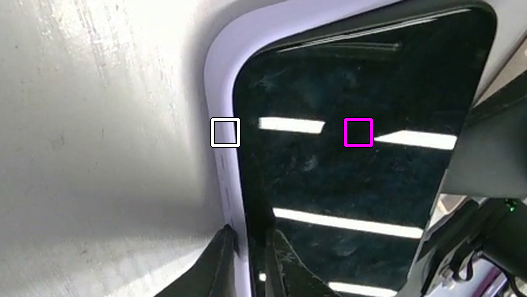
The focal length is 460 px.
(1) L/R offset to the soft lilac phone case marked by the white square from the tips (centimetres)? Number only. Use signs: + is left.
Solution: 0.6
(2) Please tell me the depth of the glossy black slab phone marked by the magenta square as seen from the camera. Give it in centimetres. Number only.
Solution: 12.2
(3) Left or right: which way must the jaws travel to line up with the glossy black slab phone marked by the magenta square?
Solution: right
